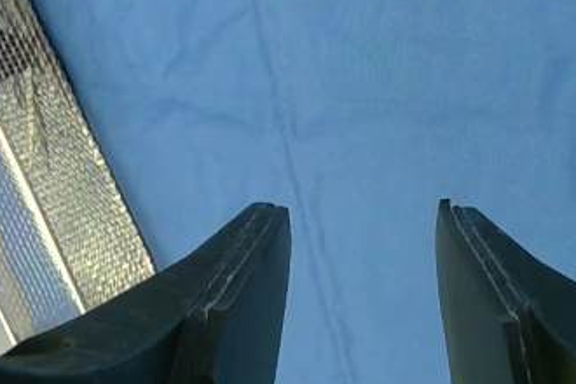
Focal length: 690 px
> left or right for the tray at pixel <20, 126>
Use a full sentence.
With respect to the fingers, the tray at pixel <20, 126> is located on the left.
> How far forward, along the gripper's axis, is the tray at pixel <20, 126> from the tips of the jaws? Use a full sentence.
Along the tool axis, the tray at pixel <20, 126> sits beyond the tool tip by 24 centimetres.
